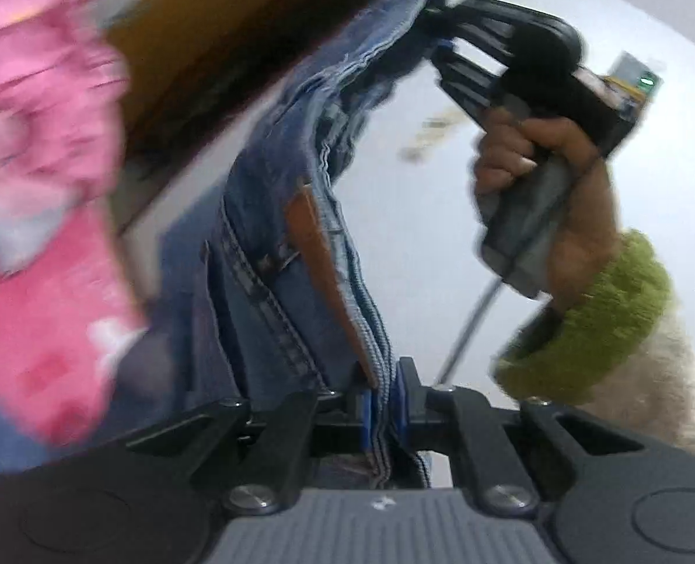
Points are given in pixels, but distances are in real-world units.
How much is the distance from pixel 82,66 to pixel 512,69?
That's roughly 906 mm.

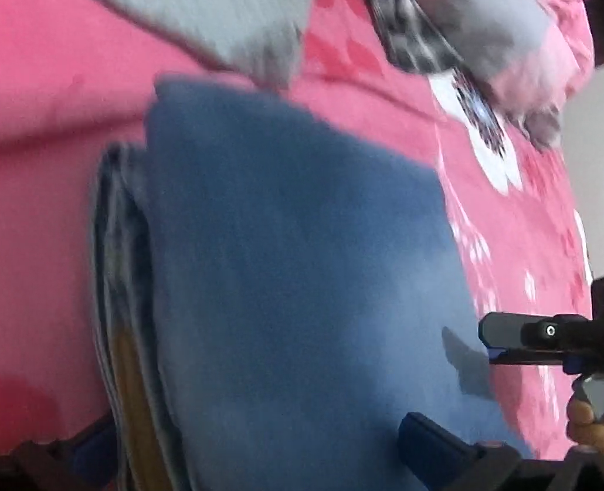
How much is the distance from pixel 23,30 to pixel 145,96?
That's roughly 66 mm.

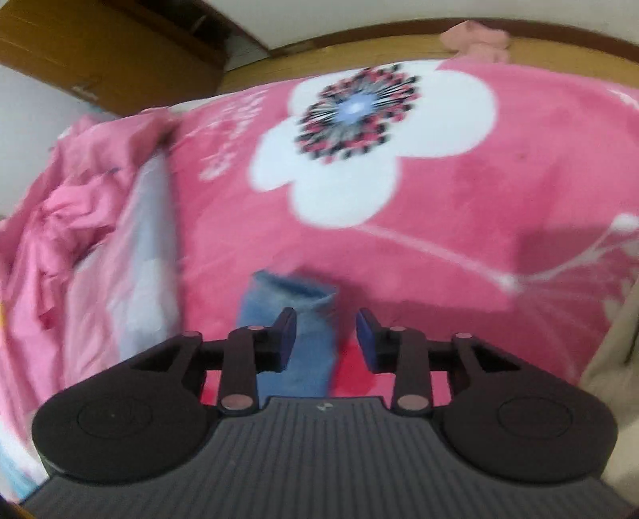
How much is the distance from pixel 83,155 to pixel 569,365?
That's roughly 777 mm.

